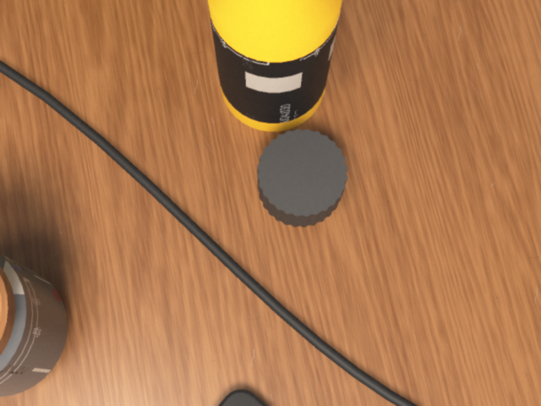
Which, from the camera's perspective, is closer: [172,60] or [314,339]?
[314,339]

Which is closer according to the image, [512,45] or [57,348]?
[57,348]

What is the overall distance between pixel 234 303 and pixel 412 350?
102 mm

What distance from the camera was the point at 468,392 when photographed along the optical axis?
0.45 m

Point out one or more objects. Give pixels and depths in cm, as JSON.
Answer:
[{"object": "cap", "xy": [301, 178], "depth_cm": 44.4}]

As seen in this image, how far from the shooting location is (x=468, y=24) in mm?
497

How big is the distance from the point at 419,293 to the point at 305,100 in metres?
0.13

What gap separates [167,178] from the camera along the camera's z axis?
0.47 meters

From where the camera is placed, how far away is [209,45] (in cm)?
49.3

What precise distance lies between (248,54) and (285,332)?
0.530ft

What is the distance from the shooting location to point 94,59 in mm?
490

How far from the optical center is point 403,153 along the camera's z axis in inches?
18.82

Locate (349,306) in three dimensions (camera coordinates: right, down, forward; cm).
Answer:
(4.4, 5.8, 45.7)

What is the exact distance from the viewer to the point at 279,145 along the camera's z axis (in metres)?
0.45

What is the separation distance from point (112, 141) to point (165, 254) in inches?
2.94

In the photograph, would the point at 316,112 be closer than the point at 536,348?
No

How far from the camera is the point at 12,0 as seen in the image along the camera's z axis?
1.637ft

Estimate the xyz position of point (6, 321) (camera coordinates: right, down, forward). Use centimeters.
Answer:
(-11.4, 5.1, 35.2)
